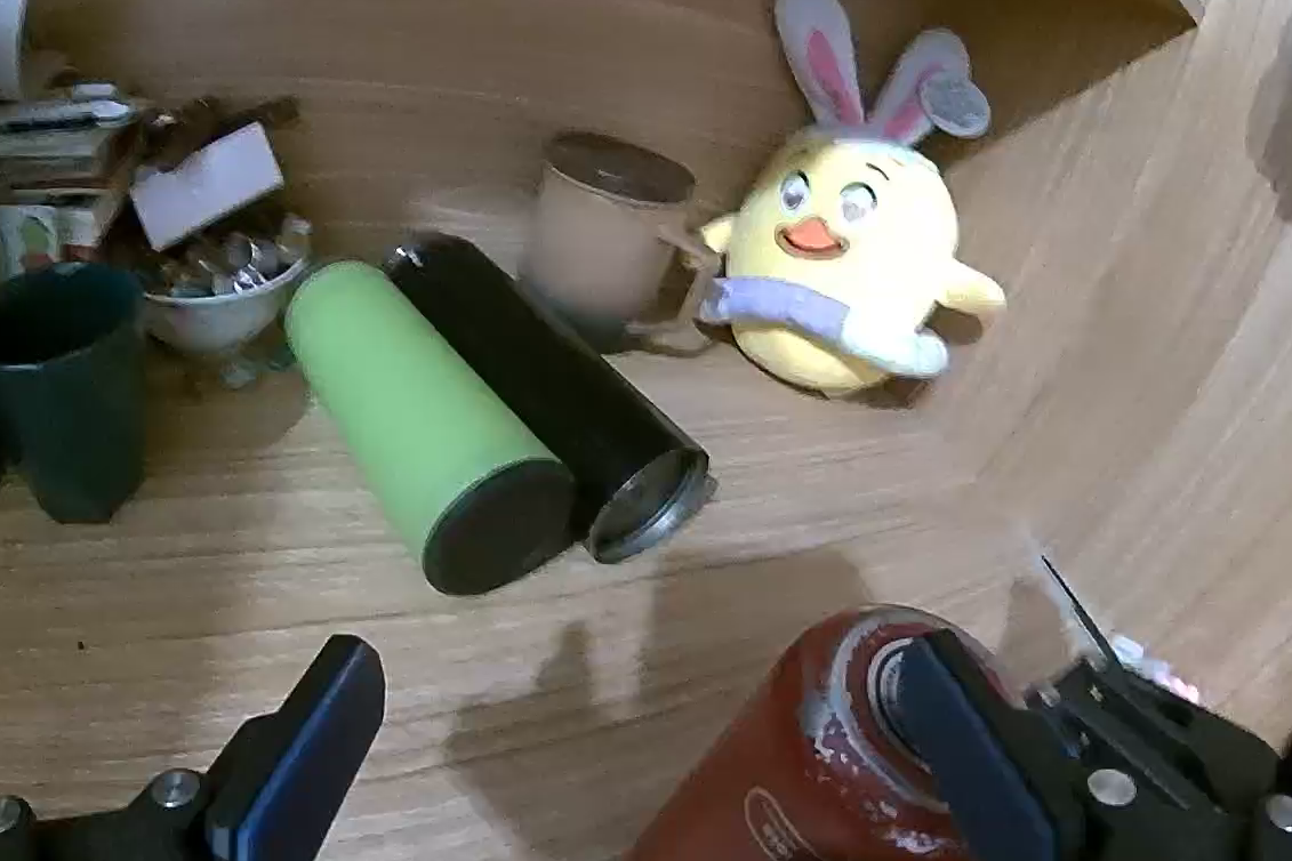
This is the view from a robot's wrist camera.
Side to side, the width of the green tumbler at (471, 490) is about 6 cm.
